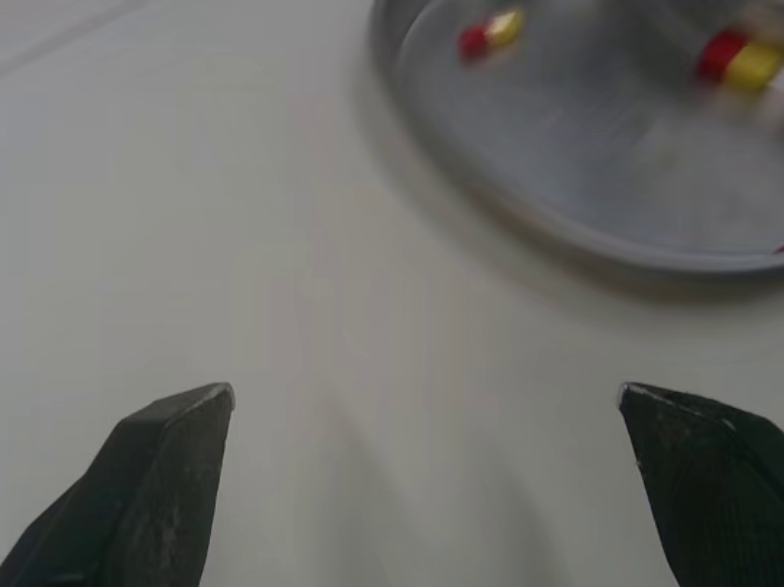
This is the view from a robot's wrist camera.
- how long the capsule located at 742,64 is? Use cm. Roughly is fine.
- 2 centimetres
